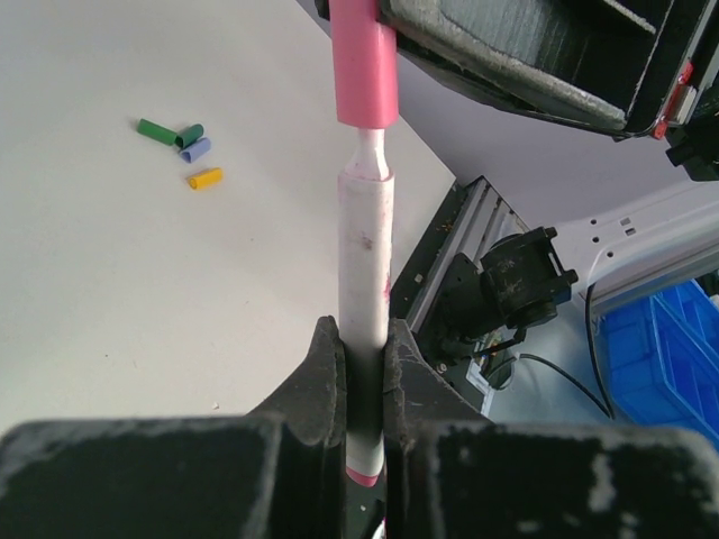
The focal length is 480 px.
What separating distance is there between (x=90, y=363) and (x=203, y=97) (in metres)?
0.29

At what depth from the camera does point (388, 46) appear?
8.7 centimetres

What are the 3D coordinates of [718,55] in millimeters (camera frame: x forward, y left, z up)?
(125, -96, 57)

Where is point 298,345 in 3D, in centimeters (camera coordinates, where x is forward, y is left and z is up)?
(41.6, 5.2, -6.5)

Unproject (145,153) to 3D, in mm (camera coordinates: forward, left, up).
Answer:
(409, 179, 97)

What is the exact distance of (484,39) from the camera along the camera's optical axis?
0.10m

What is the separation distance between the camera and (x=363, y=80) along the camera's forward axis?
3.46 inches

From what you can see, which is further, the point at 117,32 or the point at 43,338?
the point at 117,32

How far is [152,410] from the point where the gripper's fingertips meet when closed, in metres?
0.23

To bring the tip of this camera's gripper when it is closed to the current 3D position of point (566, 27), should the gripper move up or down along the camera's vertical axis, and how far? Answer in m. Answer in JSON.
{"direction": "up", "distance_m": 0.077}

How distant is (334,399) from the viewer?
0.284 feet

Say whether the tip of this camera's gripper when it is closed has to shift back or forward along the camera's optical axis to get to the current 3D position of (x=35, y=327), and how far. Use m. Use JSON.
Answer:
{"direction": "forward", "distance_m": 0.151}

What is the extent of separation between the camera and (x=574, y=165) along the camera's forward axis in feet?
2.34

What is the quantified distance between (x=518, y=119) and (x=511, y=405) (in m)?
0.41

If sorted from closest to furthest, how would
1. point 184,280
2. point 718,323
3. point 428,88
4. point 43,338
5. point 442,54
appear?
point 442,54 < point 43,338 < point 184,280 < point 428,88 < point 718,323

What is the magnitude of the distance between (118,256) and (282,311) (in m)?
0.14

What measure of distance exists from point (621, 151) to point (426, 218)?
31.0 cm

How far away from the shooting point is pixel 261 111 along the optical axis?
52.3 cm

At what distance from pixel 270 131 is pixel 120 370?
298 millimetres

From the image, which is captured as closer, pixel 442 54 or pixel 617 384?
pixel 442 54

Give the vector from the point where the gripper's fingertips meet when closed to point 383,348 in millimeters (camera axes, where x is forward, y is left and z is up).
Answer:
(-33, -3, -1)

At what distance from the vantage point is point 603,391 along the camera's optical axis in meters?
0.69

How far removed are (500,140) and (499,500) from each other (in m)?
0.75

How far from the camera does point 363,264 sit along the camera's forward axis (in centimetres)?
10.5

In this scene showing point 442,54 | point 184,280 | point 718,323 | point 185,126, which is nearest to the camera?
point 442,54

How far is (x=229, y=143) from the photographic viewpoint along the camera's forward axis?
473 millimetres

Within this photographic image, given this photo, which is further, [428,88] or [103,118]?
[428,88]
